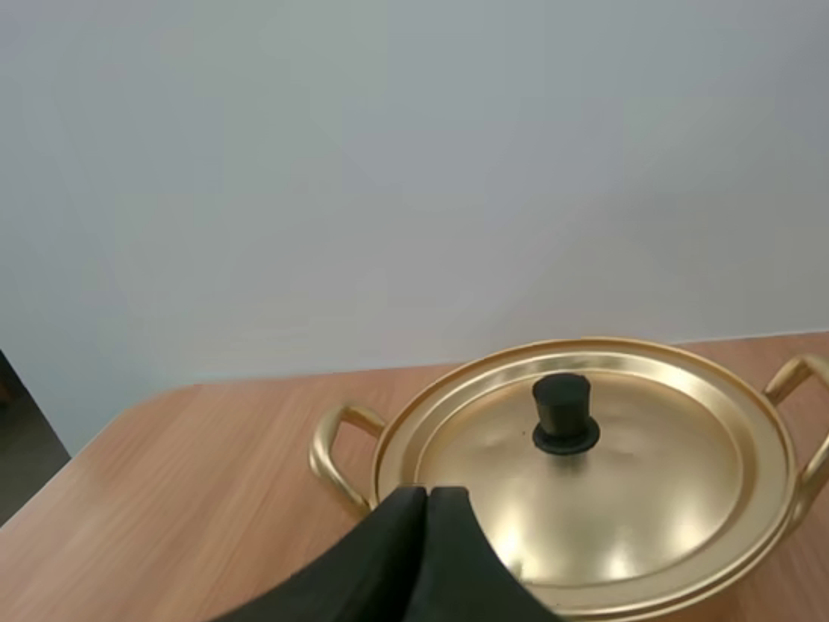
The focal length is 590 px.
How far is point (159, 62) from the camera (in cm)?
34.5
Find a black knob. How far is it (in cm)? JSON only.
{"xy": [565, 410], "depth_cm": 21.9}
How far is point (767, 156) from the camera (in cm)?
36.1
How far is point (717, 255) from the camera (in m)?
0.398
